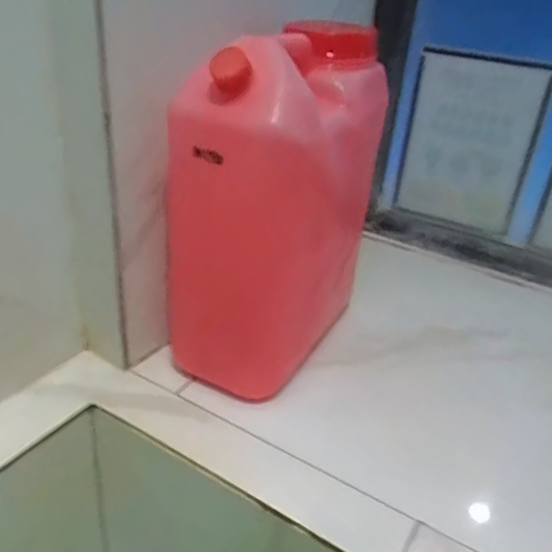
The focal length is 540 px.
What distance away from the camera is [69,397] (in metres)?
0.686

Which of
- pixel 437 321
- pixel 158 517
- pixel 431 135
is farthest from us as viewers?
pixel 437 321

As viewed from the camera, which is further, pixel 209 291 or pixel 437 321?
pixel 437 321

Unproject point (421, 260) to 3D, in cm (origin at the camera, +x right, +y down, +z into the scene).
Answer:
(31.3, -3.3, 116.9)

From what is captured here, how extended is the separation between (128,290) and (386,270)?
0.731 meters

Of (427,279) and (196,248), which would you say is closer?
(196,248)

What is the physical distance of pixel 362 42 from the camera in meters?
0.630

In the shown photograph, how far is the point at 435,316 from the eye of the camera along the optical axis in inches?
51.00

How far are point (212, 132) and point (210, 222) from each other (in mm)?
104

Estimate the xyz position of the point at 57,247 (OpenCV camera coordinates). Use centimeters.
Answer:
(-27.4, -3.6, 68.3)

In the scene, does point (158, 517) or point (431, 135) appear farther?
point (431, 135)

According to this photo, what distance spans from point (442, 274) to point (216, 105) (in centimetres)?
78.7

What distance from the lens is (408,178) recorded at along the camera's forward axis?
1083 millimetres

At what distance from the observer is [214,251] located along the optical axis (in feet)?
2.026

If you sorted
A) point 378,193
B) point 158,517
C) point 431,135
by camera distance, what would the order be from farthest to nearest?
point 378,193 → point 431,135 → point 158,517

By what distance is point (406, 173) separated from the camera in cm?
107.9

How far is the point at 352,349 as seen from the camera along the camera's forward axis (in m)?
0.823

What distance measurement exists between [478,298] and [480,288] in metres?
0.031

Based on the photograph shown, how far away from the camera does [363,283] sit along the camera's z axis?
4.373 feet

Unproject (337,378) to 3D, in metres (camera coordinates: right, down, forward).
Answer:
(0.095, 0.156, 0.833)

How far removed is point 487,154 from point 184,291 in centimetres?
58.9

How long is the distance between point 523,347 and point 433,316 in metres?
0.342

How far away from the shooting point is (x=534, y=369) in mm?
907
